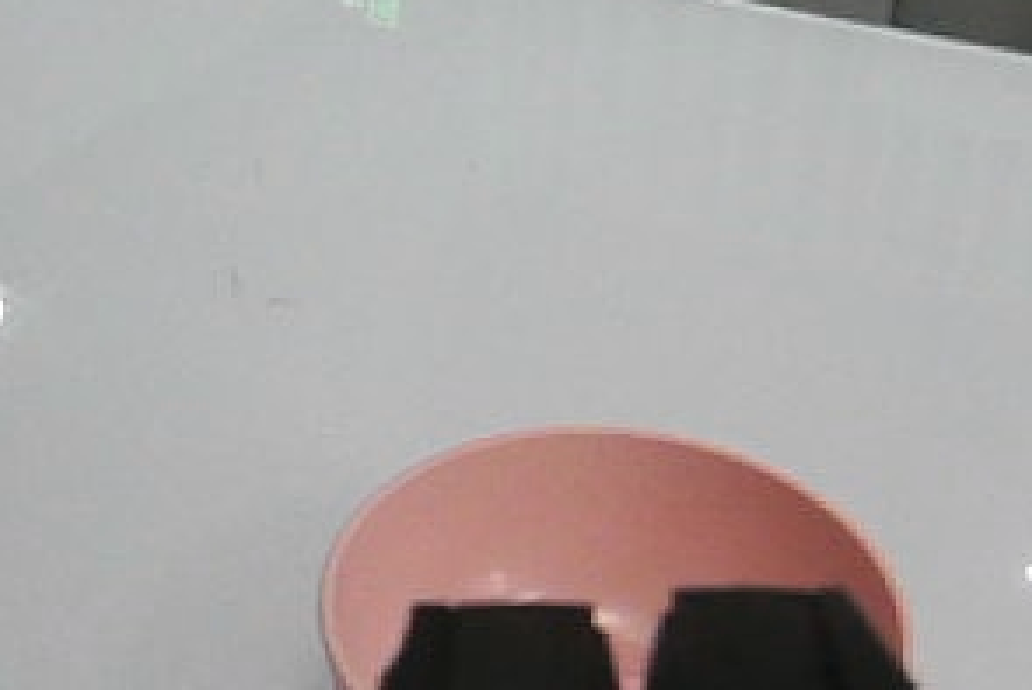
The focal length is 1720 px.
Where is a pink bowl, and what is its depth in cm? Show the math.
Location: (613, 523)
Opposite edges: (327, 570), (886, 570)
Span in pixels = 886 - 327 = 559 px
True span ≈ 13.3 cm
Depth = focal length × true span / span in pixels = 1720 × 13.3 / 559 = 40.9 cm
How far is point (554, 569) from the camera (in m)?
0.435
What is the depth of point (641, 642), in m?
0.438
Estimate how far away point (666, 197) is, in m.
0.705
